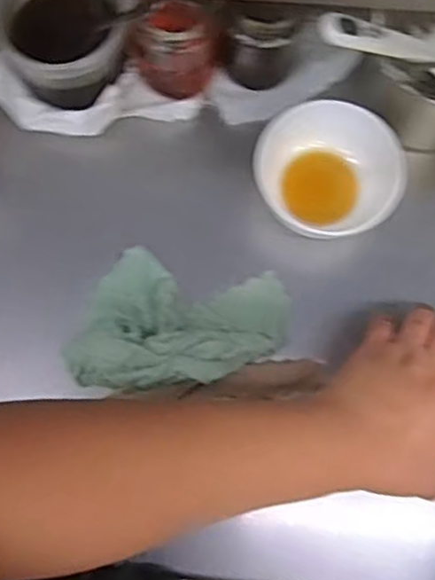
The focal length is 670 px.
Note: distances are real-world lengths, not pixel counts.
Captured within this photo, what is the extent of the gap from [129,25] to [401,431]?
0.339 m

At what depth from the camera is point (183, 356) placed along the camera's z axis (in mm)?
480

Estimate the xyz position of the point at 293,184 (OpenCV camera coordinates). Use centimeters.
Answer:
(6.0, -8.6, 53.8)

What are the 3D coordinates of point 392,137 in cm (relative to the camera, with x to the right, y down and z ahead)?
(12.9, -11.4, 50.2)

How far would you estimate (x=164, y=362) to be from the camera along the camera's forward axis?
47.4cm

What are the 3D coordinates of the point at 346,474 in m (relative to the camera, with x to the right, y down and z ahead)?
(0.070, 0.100, 0.367)

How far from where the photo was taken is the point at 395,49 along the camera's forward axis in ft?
1.525

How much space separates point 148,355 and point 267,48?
258 mm

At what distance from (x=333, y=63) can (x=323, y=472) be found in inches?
13.27

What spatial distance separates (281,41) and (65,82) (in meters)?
0.170

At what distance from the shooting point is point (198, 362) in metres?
0.480

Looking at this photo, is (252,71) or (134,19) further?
(252,71)

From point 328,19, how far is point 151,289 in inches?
9.08

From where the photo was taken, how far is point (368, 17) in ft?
1.570

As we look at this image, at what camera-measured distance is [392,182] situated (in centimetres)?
50.2

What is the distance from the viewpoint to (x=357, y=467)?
1.219ft

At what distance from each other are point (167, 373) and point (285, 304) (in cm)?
10.8

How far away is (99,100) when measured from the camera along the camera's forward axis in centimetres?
53.0

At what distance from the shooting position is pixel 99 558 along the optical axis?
0.300 meters
